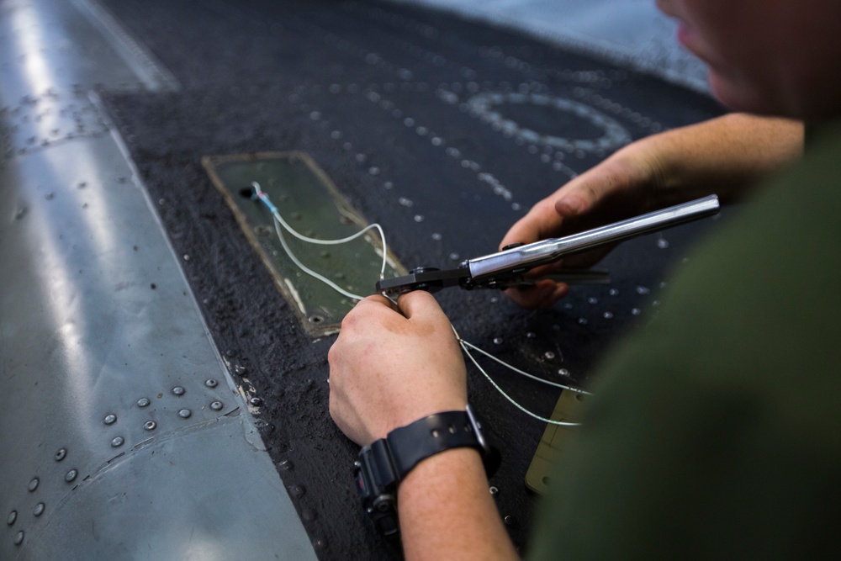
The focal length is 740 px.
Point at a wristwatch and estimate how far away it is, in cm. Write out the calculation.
Location: (408, 454)
Edge pixels: (361, 494), (475, 419)
Apparent size = sqrt((475 - 361)^2 + (494 - 419)^2) = 136 px
Actual size ≈ 7.4 cm
Depth = focal length * actual size / apparent size = 740 * 7.4 / 136 = 40.3 cm
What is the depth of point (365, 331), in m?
0.451
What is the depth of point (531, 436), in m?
0.485
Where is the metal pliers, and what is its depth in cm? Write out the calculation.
Location: (546, 253)
Edge pixels: (377, 291), (717, 208)
Apparent size = sqrt((717 - 377)^2 + (291 - 208)^2) = 350 px
Actual size ≈ 23.9 cm
Depth = focal length * actual size / apparent size = 740 * 23.9 / 350 = 50.5 cm
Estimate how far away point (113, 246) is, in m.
0.574
